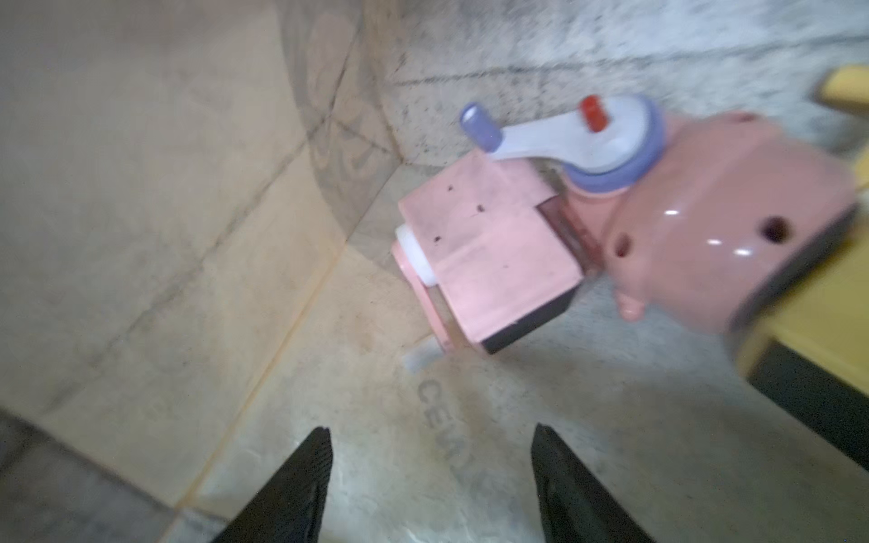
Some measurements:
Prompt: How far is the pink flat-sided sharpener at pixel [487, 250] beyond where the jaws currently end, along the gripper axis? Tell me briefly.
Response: I'd say 5 cm.

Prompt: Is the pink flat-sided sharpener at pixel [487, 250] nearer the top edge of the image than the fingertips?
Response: Yes.

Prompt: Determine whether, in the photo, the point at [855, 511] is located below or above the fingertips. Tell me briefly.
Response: In the photo, the point at [855, 511] is below the fingertips.

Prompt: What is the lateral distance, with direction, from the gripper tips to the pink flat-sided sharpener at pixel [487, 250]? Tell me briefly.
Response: 2 cm right.

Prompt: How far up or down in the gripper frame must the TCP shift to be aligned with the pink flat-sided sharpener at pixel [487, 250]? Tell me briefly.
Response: Just 4 cm up.

